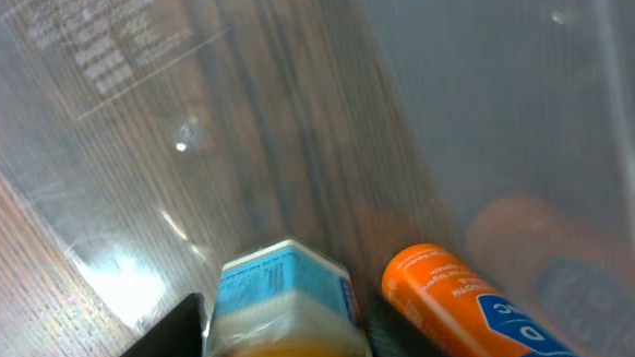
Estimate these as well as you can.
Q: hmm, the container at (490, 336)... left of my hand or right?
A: Right.
